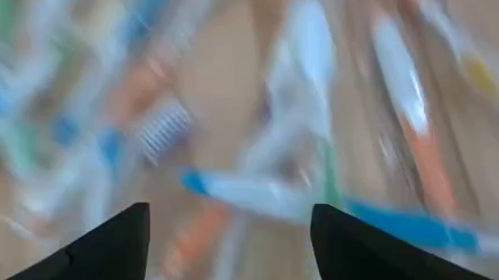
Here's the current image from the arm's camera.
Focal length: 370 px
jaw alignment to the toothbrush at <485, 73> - right by 124 mm, up by 32 mm
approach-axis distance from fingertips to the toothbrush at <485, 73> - 78 mm
